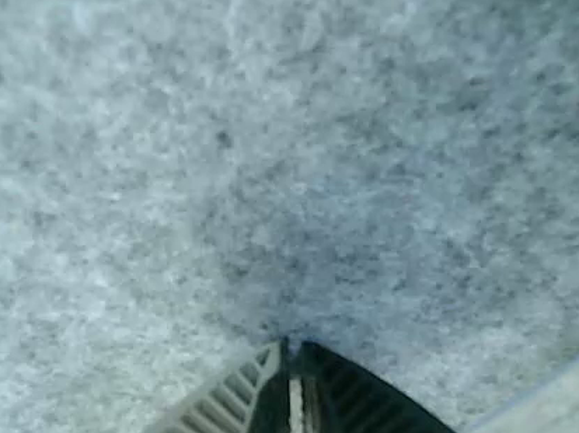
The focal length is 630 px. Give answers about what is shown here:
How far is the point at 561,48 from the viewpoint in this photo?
8.3cm

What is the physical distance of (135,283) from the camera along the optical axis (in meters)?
0.103

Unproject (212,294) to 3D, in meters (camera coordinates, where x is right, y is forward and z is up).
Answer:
(-0.013, 0.105, -0.013)

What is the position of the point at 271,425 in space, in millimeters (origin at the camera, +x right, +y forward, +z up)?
(-3, 105, -35)

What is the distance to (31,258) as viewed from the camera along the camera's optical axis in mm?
100

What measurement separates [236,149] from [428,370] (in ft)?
0.193

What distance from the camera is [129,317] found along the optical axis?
10.8 centimetres

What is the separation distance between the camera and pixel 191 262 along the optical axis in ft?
0.332

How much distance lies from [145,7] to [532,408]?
0.342 ft

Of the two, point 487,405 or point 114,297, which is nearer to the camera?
point 114,297

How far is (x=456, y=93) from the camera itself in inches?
3.38

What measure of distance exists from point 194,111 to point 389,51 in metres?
0.027

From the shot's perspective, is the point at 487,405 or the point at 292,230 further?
the point at 487,405

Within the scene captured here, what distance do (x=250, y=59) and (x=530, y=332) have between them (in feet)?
0.234

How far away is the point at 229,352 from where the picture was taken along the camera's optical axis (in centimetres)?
11.3

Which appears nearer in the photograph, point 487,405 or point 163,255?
point 163,255

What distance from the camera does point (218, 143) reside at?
3.52 inches

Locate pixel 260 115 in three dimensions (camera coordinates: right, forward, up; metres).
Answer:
(-0.004, 0.087, 0.014)

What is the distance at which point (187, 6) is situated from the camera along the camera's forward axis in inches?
3.10
